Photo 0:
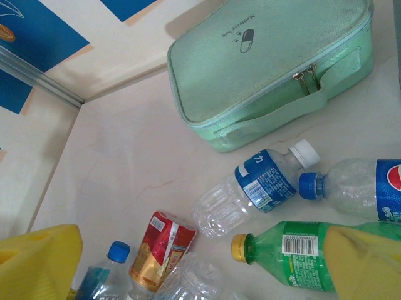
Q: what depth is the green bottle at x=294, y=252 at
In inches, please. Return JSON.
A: {"value_in": 8.5}
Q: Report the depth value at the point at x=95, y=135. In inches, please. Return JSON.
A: {"value_in": 25.9}
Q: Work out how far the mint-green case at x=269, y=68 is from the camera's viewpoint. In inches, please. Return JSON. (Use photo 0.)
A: {"value_in": 11.4}
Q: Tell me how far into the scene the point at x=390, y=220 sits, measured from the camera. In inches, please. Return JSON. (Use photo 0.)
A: {"value_in": 8.1}
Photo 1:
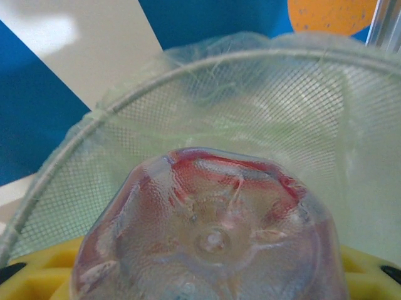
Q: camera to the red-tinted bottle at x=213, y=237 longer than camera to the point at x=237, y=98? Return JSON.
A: {"value": false}
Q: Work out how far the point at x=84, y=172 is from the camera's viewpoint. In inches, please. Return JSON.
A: {"value_in": 7.1}
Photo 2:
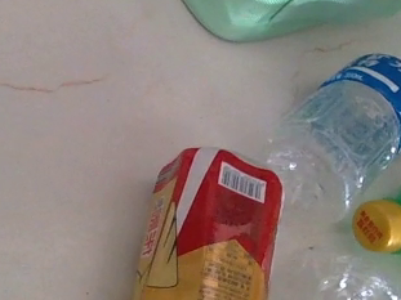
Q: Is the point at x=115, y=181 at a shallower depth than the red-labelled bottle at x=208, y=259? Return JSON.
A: {"value": false}
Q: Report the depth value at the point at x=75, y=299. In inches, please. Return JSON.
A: {"value_in": 9.3}
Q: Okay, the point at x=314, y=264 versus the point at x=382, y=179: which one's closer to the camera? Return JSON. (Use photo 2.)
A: {"value": "point at x=314, y=264"}
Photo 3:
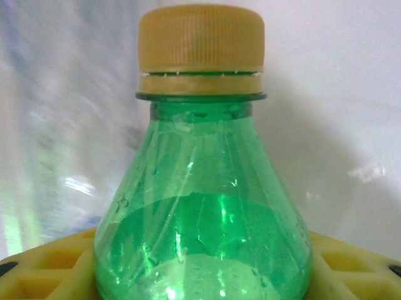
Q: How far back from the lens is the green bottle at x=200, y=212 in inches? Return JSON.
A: {"value_in": 2.3}
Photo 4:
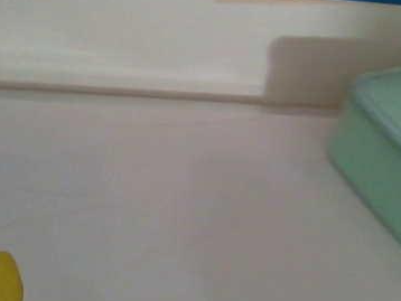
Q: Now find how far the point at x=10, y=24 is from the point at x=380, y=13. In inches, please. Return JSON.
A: {"value_in": 15.6}
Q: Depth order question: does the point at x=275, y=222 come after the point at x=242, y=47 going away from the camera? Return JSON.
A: {"value": false}
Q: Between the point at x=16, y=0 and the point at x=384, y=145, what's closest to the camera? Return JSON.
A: {"value": "point at x=384, y=145"}
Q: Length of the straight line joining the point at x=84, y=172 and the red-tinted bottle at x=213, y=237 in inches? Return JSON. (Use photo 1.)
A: {"value_in": 5.5}
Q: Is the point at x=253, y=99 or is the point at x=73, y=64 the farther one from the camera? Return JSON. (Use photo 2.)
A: {"value": "point at x=253, y=99"}
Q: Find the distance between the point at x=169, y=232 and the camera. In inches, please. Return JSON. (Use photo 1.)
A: {"value_in": 2.9}
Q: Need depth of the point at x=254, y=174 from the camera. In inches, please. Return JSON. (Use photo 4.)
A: {"value_in": 17.0}
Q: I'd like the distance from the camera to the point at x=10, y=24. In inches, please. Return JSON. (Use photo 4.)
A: {"value_in": 18.3}
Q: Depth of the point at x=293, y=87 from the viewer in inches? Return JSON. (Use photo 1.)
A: {"value_in": 6.7}
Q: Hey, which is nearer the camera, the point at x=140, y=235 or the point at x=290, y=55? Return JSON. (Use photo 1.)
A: {"value": "point at x=140, y=235"}
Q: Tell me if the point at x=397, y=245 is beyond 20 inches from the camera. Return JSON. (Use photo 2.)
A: {"value": false}
